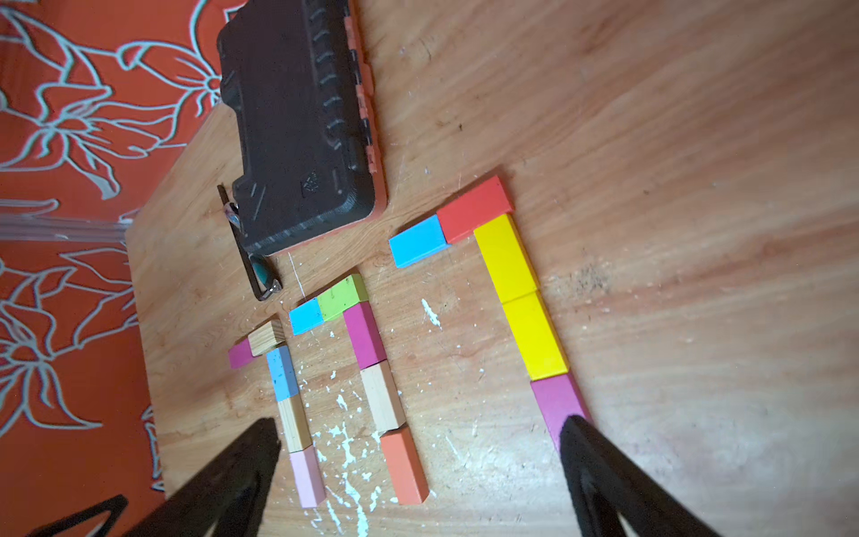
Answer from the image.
1. open gripper how much for the blue block near (422, 241)? Reply in plain English.
The physical width of the blue block near (422, 241) comes out to 1.2 in.
2. i wonder if the yellow block near (526, 314) is wider than 0.6 in
Yep
3. Tell me the distance from the viewpoint to the yellow block near (526, 314). Reply in plain English.
The range from the camera to the yellow block near (526, 314) is 9.1 in.
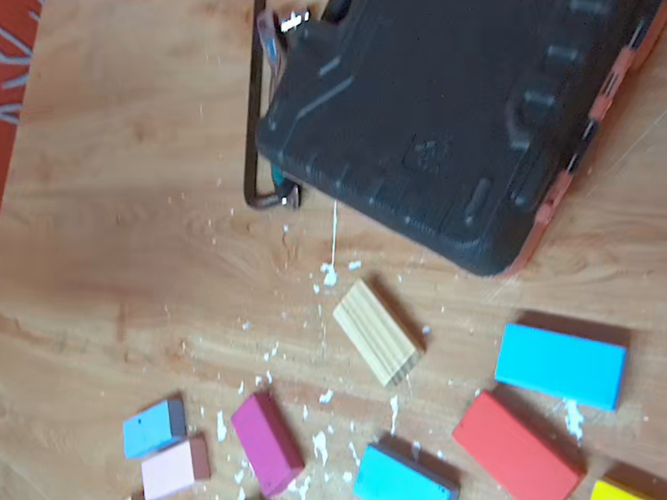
4. Tell me the distance from the viewpoint to the blue block near (548, 362). Reply in plain English.
The range from the camera to the blue block near (548, 362) is 10.3 in.
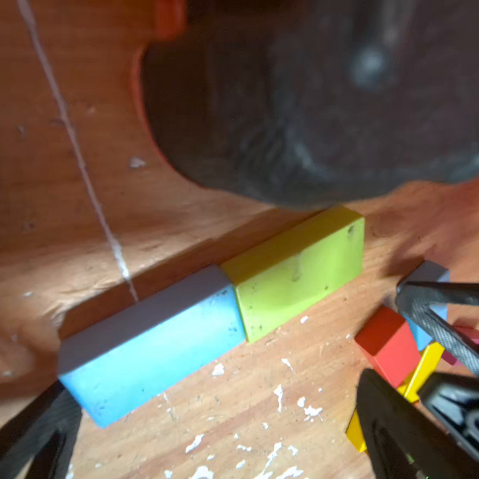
5. Tell me the distance from the viewpoint to the blue block near (133, 355). Reply in plain English.
The range from the camera to the blue block near (133, 355) is 3.4 in.
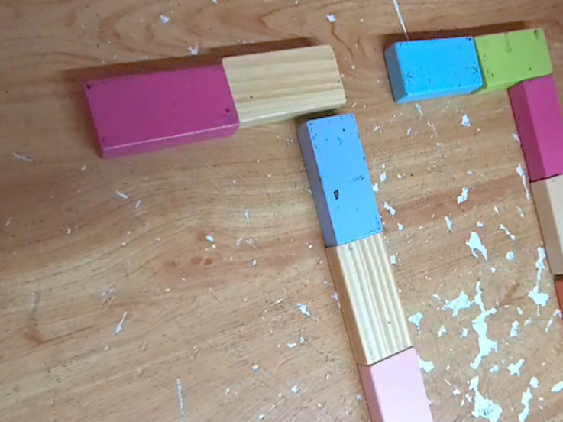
6. Tell me the distance from the viewpoint to the blue block near (336, 163). Reply in plain English.
The range from the camera to the blue block near (336, 163) is 10.3 in.
